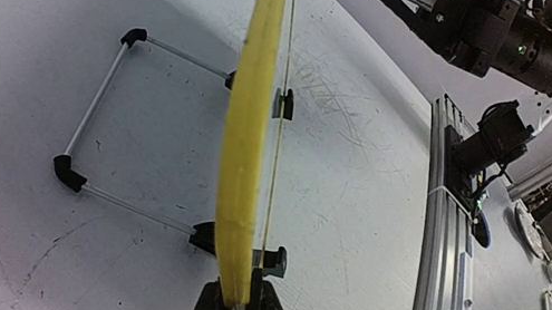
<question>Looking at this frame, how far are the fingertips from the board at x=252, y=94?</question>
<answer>61 millimetres.</answer>
